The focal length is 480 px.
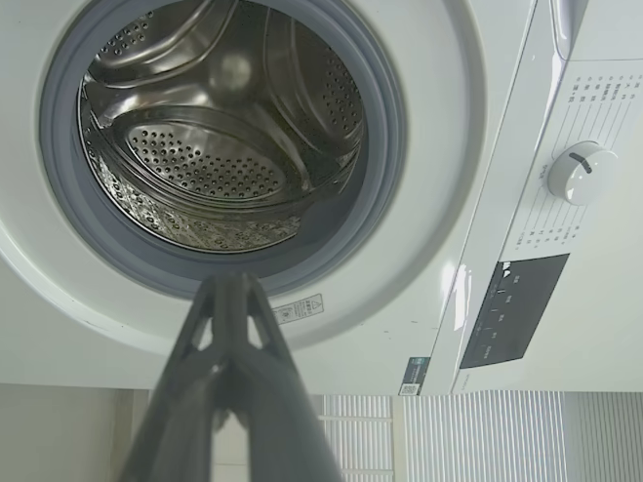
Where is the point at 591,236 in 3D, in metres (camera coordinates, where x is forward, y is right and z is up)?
(0.557, 0.282, 0.004)

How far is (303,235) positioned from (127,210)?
0.664 ft

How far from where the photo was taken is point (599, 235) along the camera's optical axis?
55.7 cm

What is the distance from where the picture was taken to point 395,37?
1.388 feet

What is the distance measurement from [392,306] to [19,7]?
463 mm

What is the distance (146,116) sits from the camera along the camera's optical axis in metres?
0.740

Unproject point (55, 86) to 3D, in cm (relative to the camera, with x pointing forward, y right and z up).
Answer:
(39.9, -23.8, 14.0)

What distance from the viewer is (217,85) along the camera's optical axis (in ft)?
2.540

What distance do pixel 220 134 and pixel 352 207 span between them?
0.378 metres

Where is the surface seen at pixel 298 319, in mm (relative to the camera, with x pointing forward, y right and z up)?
(568, -29, -93)

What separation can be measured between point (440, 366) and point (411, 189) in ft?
0.794

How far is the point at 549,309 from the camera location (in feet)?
1.985

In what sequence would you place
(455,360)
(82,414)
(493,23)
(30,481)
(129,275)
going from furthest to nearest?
(82,414)
(30,481)
(455,360)
(129,275)
(493,23)

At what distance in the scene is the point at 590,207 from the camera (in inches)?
21.09

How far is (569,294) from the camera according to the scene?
59.7 cm

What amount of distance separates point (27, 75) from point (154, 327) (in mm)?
306

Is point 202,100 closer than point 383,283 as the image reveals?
No

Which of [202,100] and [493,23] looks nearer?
[493,23]

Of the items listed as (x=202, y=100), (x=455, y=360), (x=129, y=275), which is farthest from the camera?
(x=202, y=100)

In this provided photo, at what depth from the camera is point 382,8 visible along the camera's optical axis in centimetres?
41.1

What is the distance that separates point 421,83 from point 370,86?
4.5 centimetres

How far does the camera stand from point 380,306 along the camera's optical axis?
549 millimetres
